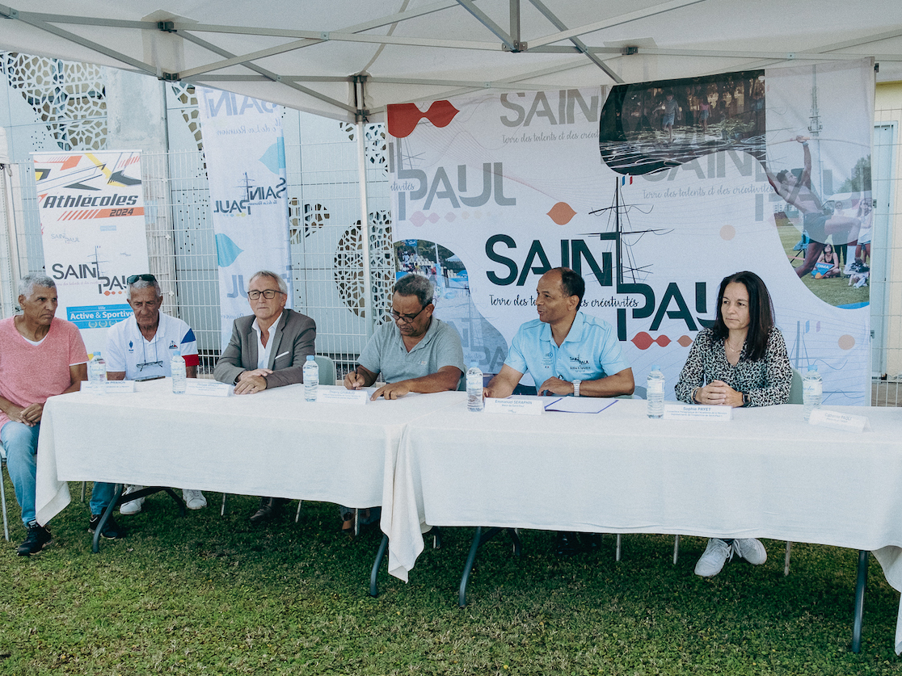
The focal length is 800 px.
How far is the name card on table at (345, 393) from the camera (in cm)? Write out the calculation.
Edges: (316, 393), (368, 396)
Physical span: about 21.1 cm
Apparent span = sqrt((368 - 316)^2 + (396 - 393)^2) = 52 px
Distance = focal length * physical span / apparent span = 800 * 21.1 / 52 = 324.6 cm
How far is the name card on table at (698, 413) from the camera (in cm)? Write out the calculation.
Edges: (663, 410), (731, 413)
Physical span: about 23.2 cm
Apparent span = sqrt((731 - 663)^2 + (413 - 410)^2) = 68 px
Distance = focal length * physical span / apparent span = 800 * 23.2 / 68 = 272.9 cm
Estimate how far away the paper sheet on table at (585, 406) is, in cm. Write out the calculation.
Edges: (544, 403), (610, 406)
Physical span: about 25.4 cm
Apparent span = sqrt((610 - 544)^2 + (406 - 403)^2) = 66 px
Distance = focal length * physical span / apparent span = 800 * 25.4 / 66 = 307.9 cm
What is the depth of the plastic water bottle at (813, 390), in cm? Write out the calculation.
Edges: (808, 368), (809, 416)
Physical span: about 16.7 cm
Apparent span = sqrt((809 - 808)^2 + (416 - 368)^2) = 48 px
Distance = focal length * physical span / apparent span = 800 * 16.7 / 48 = 278.3 cm
